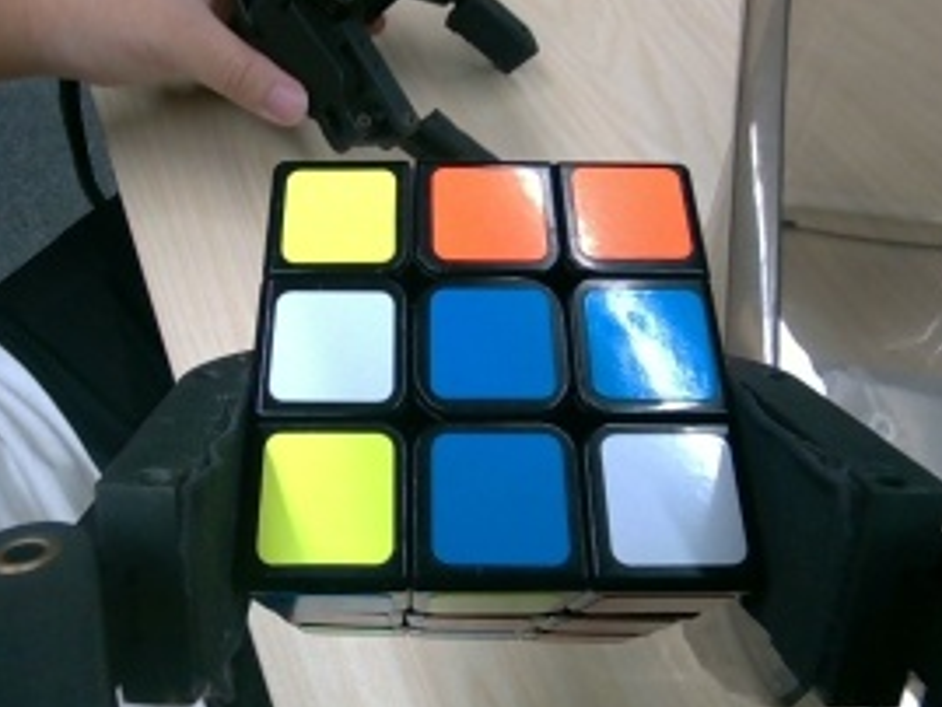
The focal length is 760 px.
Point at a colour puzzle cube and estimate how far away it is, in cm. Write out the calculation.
Position in the image: (499, 495)
Edges: (255, 397), (725, 403)
Span in the image = sqrt((725 - 255)**2 + (403 - 397)**2) = 470 px
Actual span ~ 5.5 cm
Distance = focal length * actual span / span in the image = 760 * 5.5 / 470 = 8.9 cm
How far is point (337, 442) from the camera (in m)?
0.09
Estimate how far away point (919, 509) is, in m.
0.07
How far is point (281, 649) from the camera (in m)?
0.26
